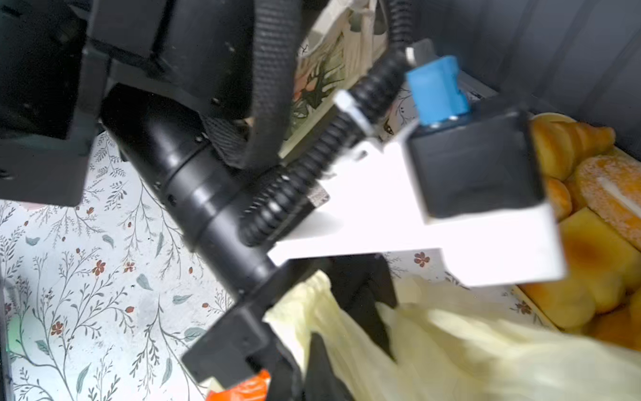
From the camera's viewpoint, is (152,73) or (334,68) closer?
(152,73)

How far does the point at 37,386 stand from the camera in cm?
37.6

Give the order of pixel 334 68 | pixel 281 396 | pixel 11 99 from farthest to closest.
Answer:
pixel 334 68, pixel 11 99, pixel 281 396

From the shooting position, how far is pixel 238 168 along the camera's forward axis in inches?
5.53

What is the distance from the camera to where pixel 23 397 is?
372 millimetres

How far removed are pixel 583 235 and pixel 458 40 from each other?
33.0 cm

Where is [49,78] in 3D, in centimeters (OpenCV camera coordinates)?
(-10.4, -4.4, 11.4)

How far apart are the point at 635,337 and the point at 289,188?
1.056 ft

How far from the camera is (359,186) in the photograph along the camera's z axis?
11.7cm

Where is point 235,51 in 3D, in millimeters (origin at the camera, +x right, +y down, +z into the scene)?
(-30, -48, 105)

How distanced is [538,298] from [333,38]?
303 mm

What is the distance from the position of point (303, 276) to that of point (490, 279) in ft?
0.20

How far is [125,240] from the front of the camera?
1.471 ft

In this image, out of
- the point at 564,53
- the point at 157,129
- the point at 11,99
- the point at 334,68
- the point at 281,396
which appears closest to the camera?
the point at 281,396

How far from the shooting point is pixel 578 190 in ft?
1.16

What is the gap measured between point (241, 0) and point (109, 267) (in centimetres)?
45.2

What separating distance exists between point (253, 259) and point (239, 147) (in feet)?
0.15

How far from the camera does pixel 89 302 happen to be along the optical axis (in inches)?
16.29

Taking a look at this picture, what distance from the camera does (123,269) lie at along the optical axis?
42.9 centimetres

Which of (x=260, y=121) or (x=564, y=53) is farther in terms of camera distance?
(x=564, y=53)

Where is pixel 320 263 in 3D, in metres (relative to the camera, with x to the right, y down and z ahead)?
(-0.001, 0.023, 0.130)

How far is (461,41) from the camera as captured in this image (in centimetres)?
50.6

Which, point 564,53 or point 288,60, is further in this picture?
point 564,53
